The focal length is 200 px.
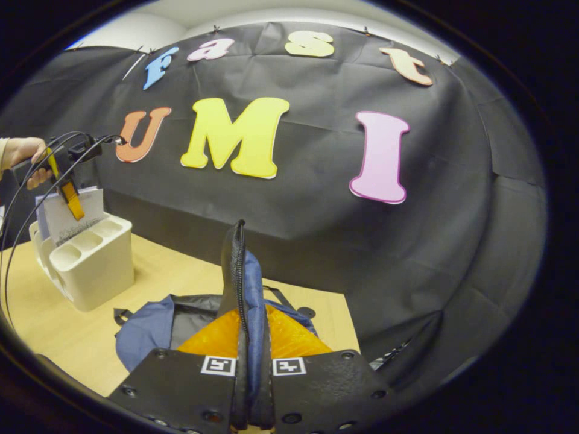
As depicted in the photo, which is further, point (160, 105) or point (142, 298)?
point (160, 105)

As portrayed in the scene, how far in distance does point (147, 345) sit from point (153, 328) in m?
0.06

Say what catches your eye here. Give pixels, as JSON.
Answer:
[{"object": "schoolbag", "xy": [237, 265]}, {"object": "shelf", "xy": [93, 265]}]

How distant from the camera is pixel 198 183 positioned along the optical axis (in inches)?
23.09

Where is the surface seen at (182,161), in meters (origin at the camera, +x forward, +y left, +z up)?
(0.587, 0.373, 0.230)

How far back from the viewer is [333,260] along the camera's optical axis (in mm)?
584

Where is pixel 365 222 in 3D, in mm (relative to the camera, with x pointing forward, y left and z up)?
(530, -221, -15)

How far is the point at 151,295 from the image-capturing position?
357 mm

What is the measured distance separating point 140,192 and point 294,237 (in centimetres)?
63.9

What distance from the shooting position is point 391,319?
53.3cm

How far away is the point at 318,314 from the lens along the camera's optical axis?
0.49m

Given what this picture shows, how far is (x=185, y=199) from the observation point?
0.59 metres

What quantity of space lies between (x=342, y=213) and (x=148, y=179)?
2.370 feet

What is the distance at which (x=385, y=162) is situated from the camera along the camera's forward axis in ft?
1.56

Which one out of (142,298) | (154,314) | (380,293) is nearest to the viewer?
(154,314)

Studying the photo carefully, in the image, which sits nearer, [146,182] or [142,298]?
[142,298]

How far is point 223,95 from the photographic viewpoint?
0.53 meters

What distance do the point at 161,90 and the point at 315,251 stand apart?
3.310 ft
